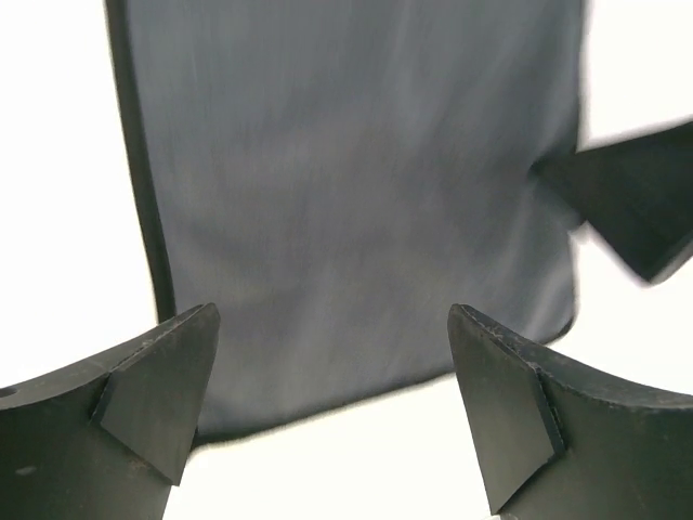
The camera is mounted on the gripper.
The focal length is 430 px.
Work out whether the spot at (190, 219) or the spot at (412, 281) is the more distant one.

As for the spot at (190, 219) and the spot at (412, 281), the farther away is the spot at (412, 281).

Work out whether the spot at (525, 475) or the spot at (38, 80) is the more distant one.

As for the spot at (525, 475) and the spot at (38, 80), the farther away is the spot at (38, 80).

Work out whether the spot at (106, 356) or the towel seen at (347, 184) is the more distant one.

As for the spot at (106, 356) and the towel seen at (347, 184), the farther away is the towel seen at (347, 184).

